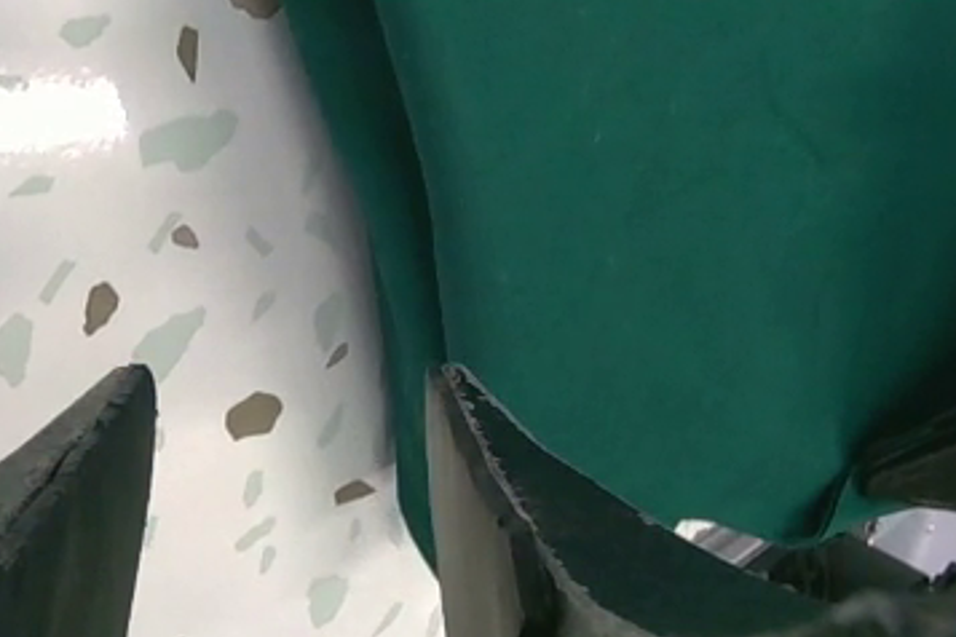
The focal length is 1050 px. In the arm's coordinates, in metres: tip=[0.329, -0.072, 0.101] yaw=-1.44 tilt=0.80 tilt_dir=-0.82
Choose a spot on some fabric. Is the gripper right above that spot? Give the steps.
Fabric: at (673, 20)
Going straight down, the gripper lands at: (16, 187)
Error right in the image ~ 0.155 m
Error up in the image ~ 0.020 m
Image right, in the arm's axes = (cos(yaw), sin(yaw)) = (cos(-1.44), sin(-1.44)) = (0.130, -0.991)
Image up, in the arm's axes = (-sin(yaw), cos(yaw)) = (0.991, 0.130)
Move = error right * image right + error up * image up = 0.155 * (0.130, -0.991) + 0.020 * (0.991, 0.130) = (0.040, -0.151) m
Target = tip + move = (0.329, -0.072) + (0.040, -0.151) = (0.369, -0.223) m
Distance to move = sqrt(0.040**2 + (-0.151)**2) = 0.156 m
Lined up (within 0.02 m)? 0.156 >= 0.02, so no
